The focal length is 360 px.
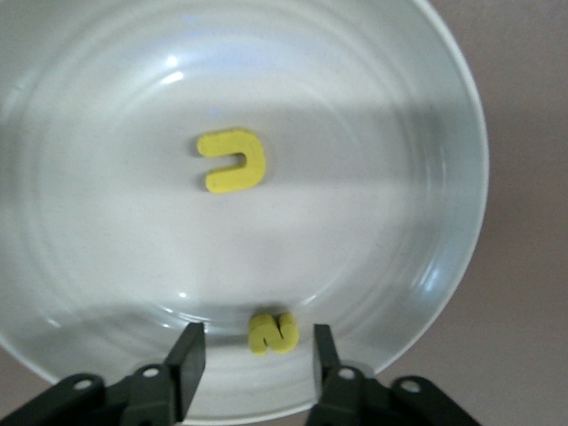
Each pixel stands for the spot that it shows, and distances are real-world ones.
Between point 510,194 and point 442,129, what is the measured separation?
6.5cm

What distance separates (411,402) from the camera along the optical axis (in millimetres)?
99

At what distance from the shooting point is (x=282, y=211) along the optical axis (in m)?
0.152

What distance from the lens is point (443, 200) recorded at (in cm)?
14.9

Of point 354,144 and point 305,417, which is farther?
point 305,417

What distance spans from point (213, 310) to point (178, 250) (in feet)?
0.115

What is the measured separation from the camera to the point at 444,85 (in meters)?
0.127

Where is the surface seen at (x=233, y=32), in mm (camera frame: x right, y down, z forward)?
(-18, -63, 123)

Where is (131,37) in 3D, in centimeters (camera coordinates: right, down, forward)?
(-5.2, -5.9, 11.9)

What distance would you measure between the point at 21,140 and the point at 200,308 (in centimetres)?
9.7

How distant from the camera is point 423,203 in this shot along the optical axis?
15.2 centimetres

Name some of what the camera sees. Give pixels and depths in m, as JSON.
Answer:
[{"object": "beige plate", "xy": [447, 223], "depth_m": 0.151}]

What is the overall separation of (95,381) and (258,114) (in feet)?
0.349

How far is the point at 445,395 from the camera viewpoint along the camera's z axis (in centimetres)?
10.3

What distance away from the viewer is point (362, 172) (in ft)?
0.491

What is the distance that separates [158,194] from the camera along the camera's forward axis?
0.142 meters

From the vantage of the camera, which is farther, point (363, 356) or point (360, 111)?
point (363, 356)

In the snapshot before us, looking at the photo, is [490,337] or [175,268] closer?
[175,268]
